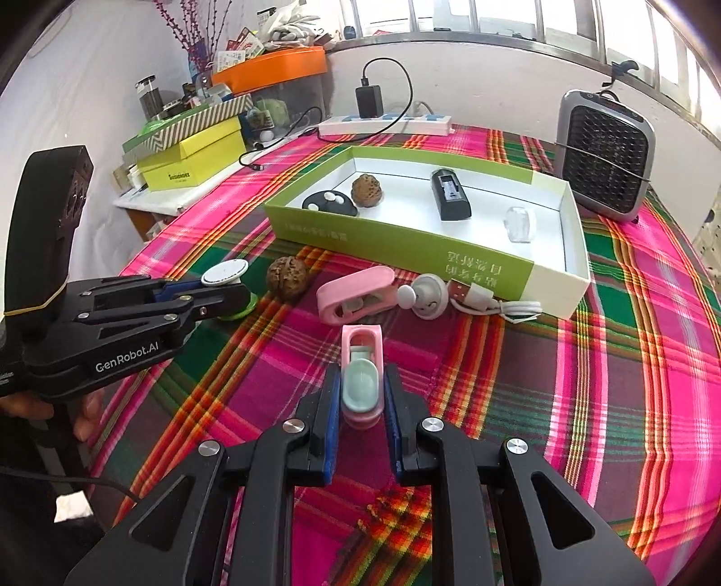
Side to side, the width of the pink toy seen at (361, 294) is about 25 mm.
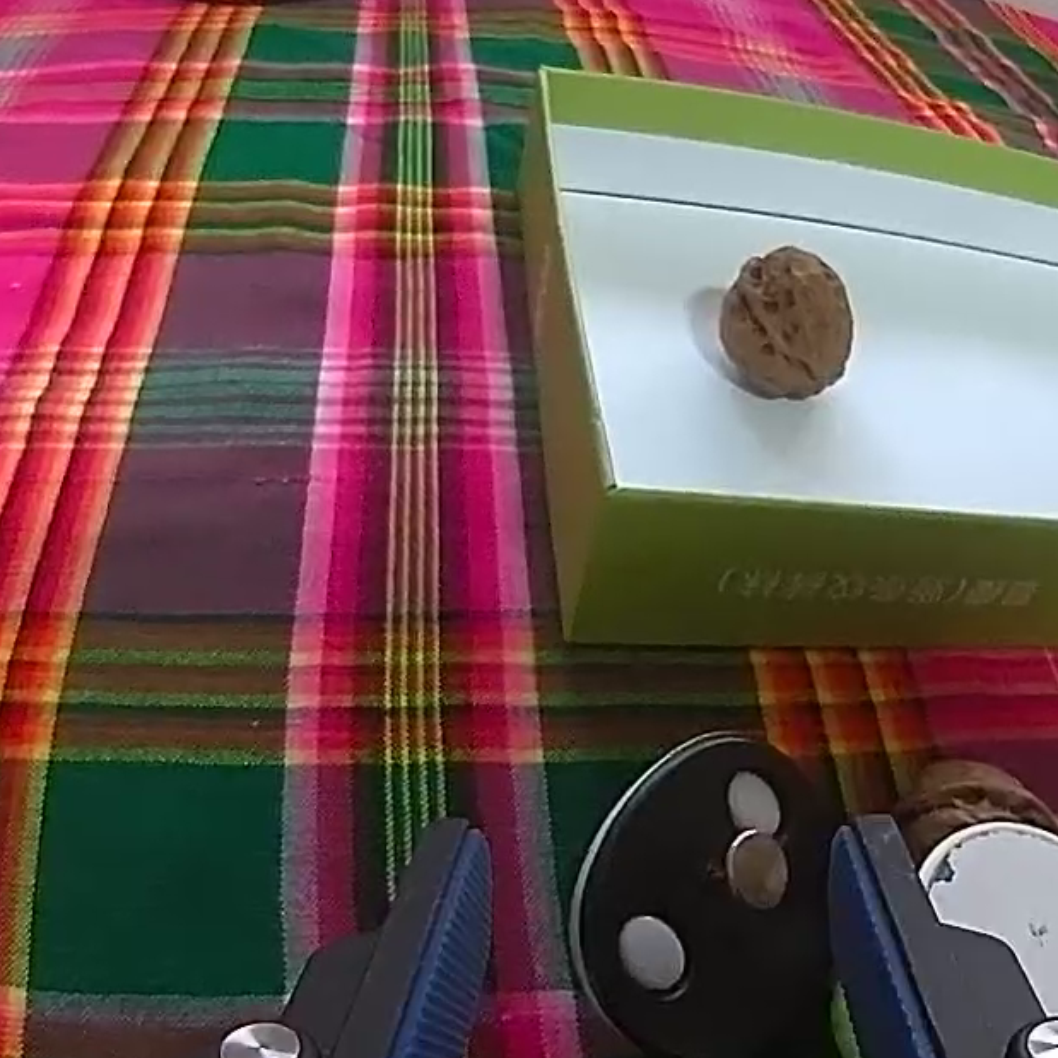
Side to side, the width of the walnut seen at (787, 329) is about 27 mm.
